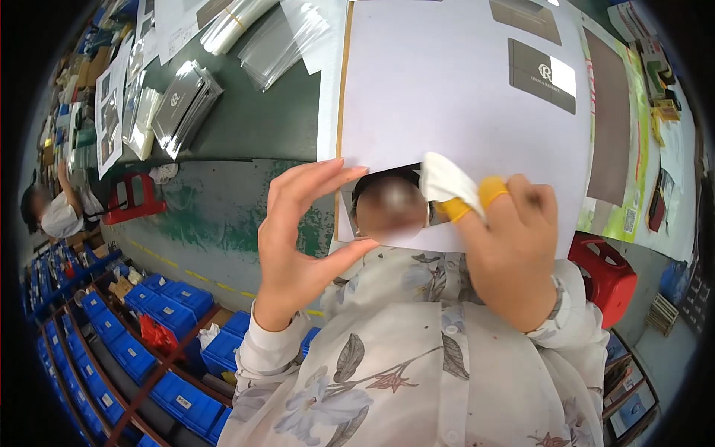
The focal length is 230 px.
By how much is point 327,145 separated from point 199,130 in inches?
6.41

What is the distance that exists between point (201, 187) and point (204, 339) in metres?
0.966

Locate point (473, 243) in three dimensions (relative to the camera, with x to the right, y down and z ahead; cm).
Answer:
(7.4, 1.0, 14.6)

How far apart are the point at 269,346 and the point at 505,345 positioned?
0.809 feet

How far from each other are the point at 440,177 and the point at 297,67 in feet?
0.534

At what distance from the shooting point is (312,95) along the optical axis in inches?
6.93

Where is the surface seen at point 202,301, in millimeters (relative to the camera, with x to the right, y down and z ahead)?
(-1112, 487, 1188)

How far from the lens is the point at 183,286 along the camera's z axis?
127.4 centimetres

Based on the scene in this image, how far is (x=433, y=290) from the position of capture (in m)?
0.286

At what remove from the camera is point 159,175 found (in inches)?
37.41

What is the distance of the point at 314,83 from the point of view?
17.2cm

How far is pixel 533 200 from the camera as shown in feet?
0.413

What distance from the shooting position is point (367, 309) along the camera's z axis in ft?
0.984

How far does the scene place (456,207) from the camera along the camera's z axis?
0.153 metres

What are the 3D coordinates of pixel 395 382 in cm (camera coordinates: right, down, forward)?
(2.4, 12.9, 16.0)

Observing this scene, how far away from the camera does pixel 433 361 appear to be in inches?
7.09
